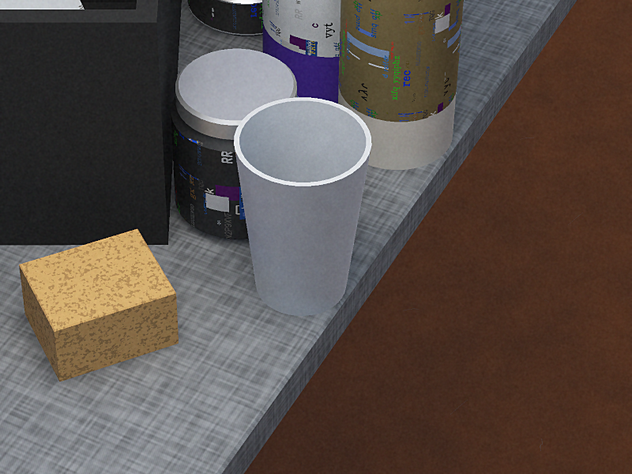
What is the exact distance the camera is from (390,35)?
3.922 ft

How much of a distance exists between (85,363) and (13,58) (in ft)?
0.585

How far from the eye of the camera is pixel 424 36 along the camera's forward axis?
1.198 metres

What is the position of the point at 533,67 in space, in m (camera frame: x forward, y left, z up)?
(2.817, -0.312, 0.243)

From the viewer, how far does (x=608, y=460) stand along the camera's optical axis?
89.69 inches

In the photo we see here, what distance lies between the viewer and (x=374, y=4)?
1.185 metres

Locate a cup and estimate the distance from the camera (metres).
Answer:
(302,214), 1.102 metres

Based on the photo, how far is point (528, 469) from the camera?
2.266 metres

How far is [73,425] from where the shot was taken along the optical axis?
110.4cm

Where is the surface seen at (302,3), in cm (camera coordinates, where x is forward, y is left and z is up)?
(126.3, 0.9, 15.0)

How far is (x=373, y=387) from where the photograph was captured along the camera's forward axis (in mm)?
2357

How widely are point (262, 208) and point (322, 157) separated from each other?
68 mm

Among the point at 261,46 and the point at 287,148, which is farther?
the point at 261,46

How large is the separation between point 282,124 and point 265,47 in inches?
7.29

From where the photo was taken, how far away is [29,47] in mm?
1108

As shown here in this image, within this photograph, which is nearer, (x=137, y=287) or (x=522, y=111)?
(x=137, y=287)

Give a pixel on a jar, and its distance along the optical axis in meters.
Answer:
(212, 129), 1.157 meters

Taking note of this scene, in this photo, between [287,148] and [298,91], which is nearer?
[287,148]
